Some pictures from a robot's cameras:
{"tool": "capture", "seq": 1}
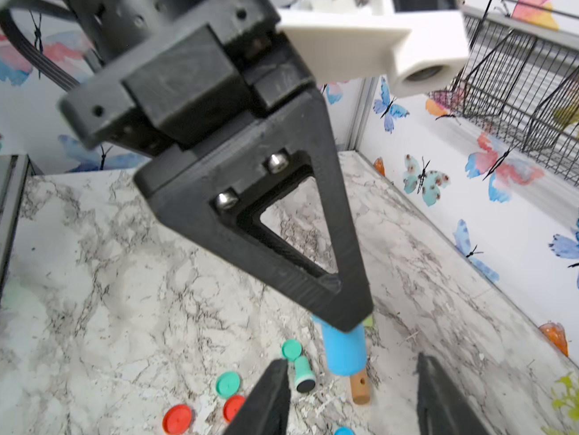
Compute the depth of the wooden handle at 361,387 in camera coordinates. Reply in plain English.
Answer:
Approximately 14.0 inches.
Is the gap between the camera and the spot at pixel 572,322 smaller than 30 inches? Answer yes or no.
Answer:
Yes
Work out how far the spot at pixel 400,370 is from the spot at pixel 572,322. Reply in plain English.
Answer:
They're about 13.0 inches apart.
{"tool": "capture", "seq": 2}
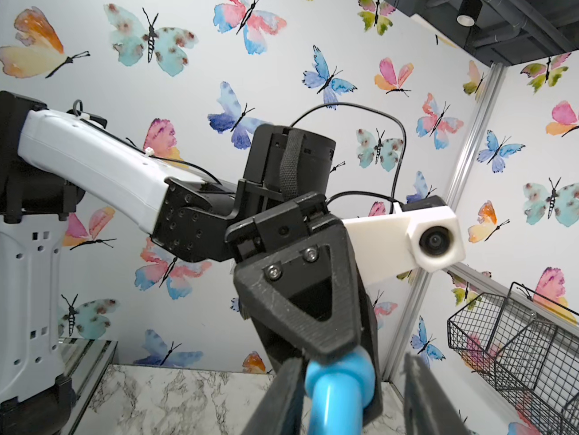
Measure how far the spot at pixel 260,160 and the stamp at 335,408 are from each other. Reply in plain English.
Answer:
The distance is about 7.3 inches.
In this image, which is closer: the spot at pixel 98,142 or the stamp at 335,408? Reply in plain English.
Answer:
Should be the stamp at 335,408.
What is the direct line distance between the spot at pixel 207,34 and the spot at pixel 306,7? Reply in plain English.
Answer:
They're about 8.9 inches apart.
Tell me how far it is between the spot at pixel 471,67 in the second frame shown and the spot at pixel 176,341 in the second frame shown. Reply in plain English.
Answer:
My estimate is 40.4 inches.
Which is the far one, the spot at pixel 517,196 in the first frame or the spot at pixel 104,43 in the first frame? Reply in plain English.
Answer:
Farther: the spot at pixel 517,196 in the first frame
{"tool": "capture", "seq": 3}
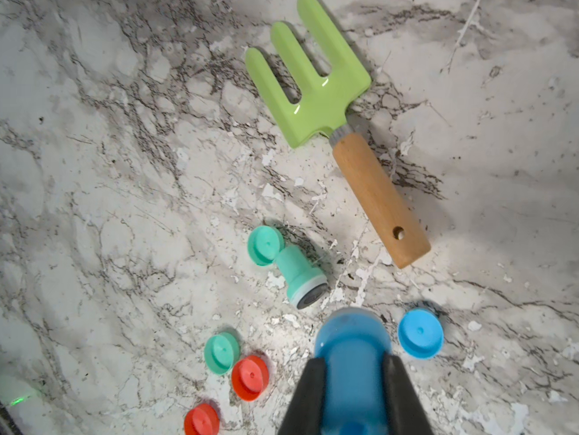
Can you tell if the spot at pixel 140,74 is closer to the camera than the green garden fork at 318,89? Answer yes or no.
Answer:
No
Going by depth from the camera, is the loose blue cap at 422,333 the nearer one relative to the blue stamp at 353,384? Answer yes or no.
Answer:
No
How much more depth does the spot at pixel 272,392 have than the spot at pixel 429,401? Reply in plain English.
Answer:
That's about 2.1 inches.
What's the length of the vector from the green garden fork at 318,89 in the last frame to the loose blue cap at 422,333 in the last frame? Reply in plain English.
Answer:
Estimated: 6.3 inches.
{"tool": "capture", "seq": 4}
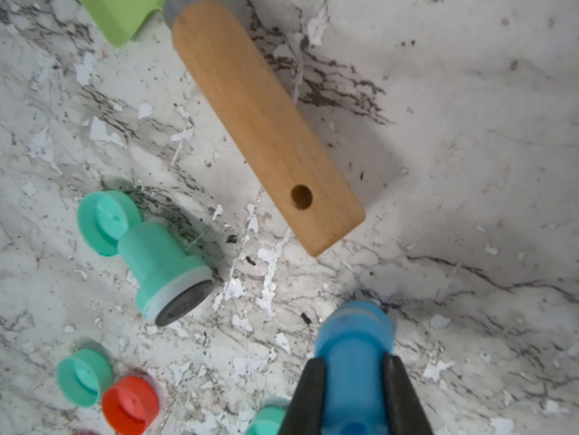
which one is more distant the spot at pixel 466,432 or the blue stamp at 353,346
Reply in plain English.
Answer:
The spot at pixel 466,432 is further away.
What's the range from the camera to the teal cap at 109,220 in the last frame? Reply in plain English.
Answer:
It's 6.0 inches away.
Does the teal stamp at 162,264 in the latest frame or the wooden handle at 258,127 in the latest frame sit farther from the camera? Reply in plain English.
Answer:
The teal stamp is further.
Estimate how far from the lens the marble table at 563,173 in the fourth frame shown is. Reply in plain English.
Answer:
Around 3.2 inches.
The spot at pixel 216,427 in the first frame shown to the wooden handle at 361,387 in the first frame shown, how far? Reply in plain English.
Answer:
Best guess: 6.4 inches.
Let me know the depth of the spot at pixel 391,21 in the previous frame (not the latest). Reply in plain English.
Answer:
It's 7.2 inches away.
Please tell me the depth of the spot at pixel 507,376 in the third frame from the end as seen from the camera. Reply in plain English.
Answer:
The depth is 21.7 inches.
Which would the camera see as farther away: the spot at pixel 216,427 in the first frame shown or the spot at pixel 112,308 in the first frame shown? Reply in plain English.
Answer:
the spot at pixel 112,308 in the first frame shown
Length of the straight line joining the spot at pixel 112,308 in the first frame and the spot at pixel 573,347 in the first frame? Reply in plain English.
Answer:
My estimate is 28.3 inches.
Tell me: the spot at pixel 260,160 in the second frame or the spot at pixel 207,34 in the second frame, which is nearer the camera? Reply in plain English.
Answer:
The closer one is the spot at pixel 260,160 in the second frame.
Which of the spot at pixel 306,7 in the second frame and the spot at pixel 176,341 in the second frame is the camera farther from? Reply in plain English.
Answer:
The spot at pixel 176,341 in the second frame, I'd say.
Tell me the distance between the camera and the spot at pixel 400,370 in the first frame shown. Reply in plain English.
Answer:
Maybe 15.8 inches.
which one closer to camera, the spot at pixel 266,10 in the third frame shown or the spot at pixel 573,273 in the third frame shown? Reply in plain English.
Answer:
That's the spot at pixel 573,273 in the third frame shown.
